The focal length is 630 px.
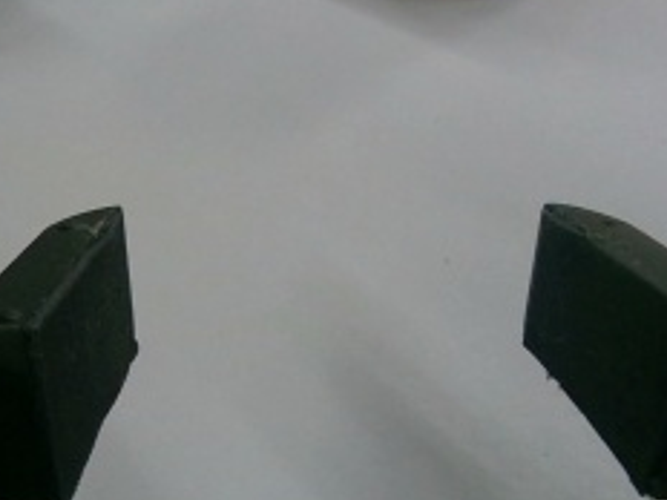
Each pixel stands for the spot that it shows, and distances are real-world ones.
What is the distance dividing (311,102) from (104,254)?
15.8 cm

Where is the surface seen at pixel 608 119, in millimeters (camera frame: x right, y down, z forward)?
(86, -41, 205)

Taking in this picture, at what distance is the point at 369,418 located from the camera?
153mm

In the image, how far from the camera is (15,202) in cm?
22.6

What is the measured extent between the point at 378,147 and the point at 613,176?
7.2 cm

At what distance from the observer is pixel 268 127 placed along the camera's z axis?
22.9 cm

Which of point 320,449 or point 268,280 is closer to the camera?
point 320,449

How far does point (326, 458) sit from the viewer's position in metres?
0.148

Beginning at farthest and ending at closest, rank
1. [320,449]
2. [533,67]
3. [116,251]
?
[533,67], [320,449], [116,251]

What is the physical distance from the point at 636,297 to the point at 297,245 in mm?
121

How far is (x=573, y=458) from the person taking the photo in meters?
0.140

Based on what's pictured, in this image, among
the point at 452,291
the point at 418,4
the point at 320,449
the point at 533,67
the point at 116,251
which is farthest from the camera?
the point at 418,4

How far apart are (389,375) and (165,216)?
97mm

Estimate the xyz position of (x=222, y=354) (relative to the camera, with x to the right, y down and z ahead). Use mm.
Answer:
(-31, 29, 171)

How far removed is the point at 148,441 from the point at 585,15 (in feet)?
0.699

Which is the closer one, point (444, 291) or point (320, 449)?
point (320, 449)

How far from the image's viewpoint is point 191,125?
0.238 meters

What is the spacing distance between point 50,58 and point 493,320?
24.0 cm

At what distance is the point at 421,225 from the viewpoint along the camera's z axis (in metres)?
0.189

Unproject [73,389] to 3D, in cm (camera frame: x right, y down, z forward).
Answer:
(-3.3, 1.8, 7.7)

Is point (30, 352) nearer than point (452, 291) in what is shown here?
Yes

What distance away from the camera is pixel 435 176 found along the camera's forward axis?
0.201 metres

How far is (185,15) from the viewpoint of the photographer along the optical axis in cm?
29.1
